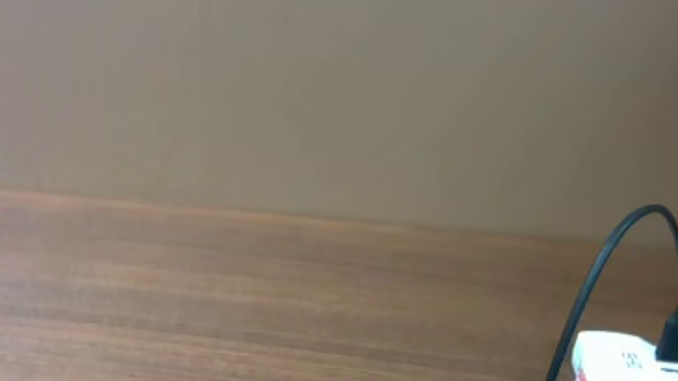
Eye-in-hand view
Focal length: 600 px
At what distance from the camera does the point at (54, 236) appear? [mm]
585
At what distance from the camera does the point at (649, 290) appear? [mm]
531
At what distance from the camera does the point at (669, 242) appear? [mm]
618
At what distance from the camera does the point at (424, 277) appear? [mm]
535
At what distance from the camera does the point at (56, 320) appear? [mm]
452
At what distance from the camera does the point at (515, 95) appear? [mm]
584
